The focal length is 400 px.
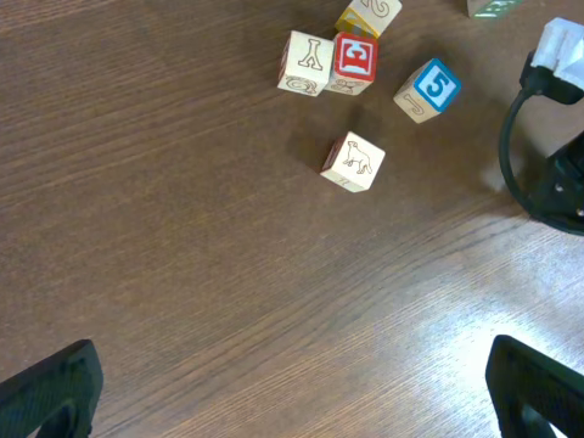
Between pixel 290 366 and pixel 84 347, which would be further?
pixel 290 366

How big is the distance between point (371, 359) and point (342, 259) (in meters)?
0.080

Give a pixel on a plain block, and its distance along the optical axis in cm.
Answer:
[304,63], 26.2 cm

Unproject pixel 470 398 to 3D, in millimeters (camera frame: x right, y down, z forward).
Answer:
(145, 146, 317)

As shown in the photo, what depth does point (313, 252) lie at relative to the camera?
0.957 ft

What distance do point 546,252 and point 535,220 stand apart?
30 mm

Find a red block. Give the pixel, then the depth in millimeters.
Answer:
(355,61), 270 millimeters

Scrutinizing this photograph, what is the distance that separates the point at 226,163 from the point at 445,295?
0.200 m

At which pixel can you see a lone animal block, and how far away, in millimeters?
(353, 158), 268 millimeters

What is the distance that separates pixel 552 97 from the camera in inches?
10.28

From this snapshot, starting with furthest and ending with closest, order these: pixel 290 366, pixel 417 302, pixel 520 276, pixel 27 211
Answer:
pixel 520 276 → pixel 417 302 → pixel 290 366 → pixel 27 211

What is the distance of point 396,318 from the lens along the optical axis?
0.305 metres

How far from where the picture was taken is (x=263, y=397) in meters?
0.281

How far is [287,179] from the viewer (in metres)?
0.289

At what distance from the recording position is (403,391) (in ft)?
1.000

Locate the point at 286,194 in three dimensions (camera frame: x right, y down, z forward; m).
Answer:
(-0.004, -0.018, 0.288)

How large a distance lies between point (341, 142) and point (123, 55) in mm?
159

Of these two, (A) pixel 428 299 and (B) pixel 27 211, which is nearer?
(B) pixel 27 211

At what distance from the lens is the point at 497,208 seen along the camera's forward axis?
32.7cm

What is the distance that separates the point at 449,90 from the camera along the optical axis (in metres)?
0.285

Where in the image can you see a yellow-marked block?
[370,15]
